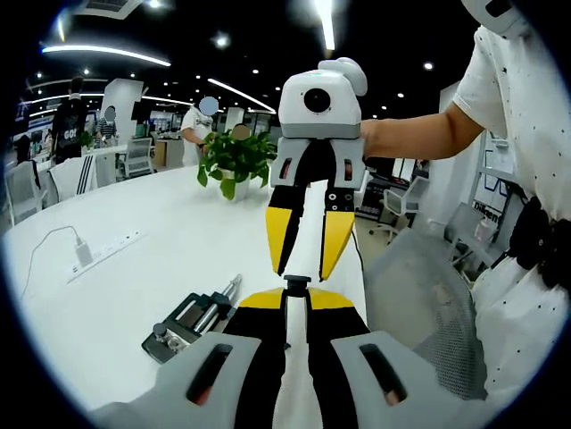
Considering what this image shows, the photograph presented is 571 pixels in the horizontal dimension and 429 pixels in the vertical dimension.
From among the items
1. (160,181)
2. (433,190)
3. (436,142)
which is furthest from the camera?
(433,190)

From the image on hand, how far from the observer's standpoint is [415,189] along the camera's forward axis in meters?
1.962

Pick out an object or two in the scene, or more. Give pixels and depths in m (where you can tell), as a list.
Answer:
- mesh chair (419, 304)
- small dark rubber stopper (296, 282): 0.119 m

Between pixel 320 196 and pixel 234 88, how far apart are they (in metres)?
5.553

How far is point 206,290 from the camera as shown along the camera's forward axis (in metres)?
0.309

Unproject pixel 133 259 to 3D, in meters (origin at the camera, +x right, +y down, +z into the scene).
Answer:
(-0.364, 0.117, 0.306)

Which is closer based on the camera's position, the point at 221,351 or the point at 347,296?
the point at 221,351

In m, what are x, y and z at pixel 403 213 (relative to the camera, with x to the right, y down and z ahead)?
(1.353, 0.057, 2.009)

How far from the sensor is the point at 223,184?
69.6 centimetres

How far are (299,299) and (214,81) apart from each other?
6024 mm

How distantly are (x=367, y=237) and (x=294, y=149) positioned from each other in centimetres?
240.2

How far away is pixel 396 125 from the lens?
236mm

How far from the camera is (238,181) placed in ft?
2.383

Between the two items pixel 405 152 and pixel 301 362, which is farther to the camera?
pixel 405 152

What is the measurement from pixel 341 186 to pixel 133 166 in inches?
134.79

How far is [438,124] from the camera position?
0.738ft

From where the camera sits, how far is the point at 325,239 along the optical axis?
4.85 inches

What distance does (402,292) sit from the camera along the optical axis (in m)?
0.289
